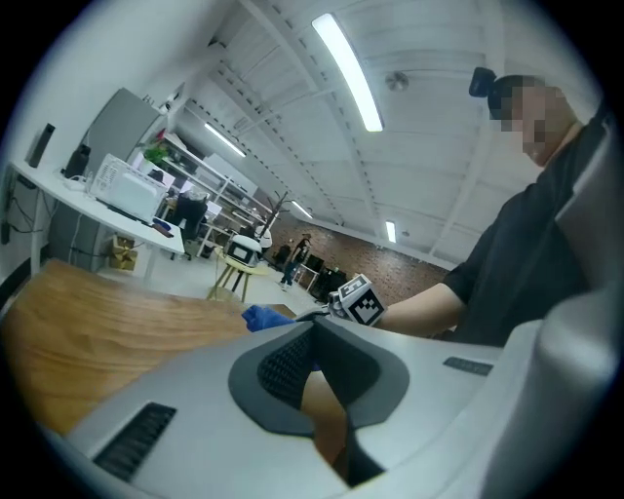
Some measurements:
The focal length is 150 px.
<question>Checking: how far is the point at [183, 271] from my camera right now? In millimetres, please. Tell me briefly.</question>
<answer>From the lens, the point at [183, 271] is about 1785 mm away.</answer>
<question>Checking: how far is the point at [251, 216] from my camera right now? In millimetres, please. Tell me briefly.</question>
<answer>From the lens, the point at [251, 216] is about 4339 mm away.</answer>
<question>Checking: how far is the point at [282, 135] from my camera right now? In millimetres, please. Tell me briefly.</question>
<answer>From the lens, the point at [282, 135] is about 2449 mm away.</answer>
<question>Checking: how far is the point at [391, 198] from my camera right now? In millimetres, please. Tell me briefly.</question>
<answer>From the lens, the point at [391, 198] is about 2798 mm away.</answer>
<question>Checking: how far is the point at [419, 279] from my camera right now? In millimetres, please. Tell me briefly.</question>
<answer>From the lens, the point at [419, 279] is about 3657 mm away.</answer>
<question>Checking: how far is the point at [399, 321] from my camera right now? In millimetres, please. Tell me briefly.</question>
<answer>From the lens, the point at [399, 321] is about 227 mm away.</answer>
